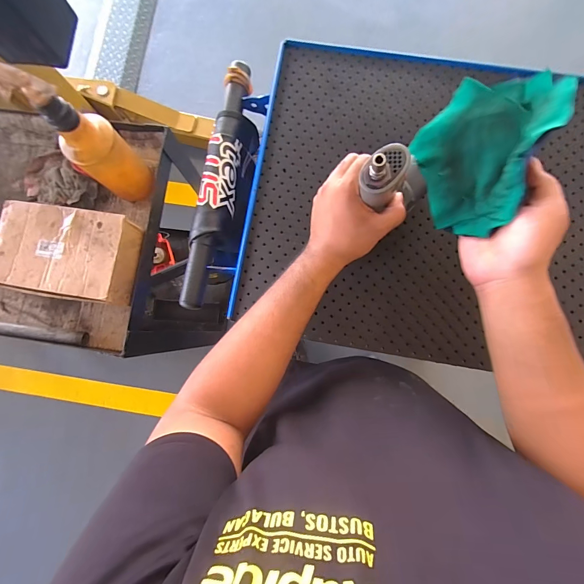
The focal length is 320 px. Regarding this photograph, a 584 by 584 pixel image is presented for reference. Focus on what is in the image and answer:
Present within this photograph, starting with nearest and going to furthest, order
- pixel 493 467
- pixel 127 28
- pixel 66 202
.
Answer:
pixel 493 467, pixel 66 202, pixel 127 28

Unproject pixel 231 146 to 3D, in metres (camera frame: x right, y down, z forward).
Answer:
(-0.102, -0.243, 0.541)

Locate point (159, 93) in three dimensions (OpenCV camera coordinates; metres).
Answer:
(-0.656, -0.986, 1.608)

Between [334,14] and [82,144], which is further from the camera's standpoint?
[334,14]

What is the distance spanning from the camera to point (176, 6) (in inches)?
66.42

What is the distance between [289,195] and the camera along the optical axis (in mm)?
494

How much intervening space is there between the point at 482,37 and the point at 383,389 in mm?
2189

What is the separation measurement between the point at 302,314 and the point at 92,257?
0.420 m

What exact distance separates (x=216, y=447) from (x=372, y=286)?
0.301 metres

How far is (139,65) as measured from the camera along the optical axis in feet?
5.320

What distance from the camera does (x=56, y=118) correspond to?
0.446m

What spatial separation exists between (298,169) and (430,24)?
6.060 ft

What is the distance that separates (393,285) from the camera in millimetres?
475

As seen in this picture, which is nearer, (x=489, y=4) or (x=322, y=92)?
(x=322, y=92)

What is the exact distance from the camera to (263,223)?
490 millimetres

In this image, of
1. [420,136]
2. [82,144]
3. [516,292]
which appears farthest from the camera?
[82,144]

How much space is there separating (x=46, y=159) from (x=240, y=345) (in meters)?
0.657

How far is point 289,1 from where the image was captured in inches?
67.62

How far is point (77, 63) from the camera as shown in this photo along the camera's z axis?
5.373 ft

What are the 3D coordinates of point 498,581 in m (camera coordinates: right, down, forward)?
(0.105, 0.147, 0.165)

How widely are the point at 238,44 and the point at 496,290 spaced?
1.965 m

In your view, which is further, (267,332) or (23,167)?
(23,167)

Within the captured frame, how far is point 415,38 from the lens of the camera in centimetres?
170.5
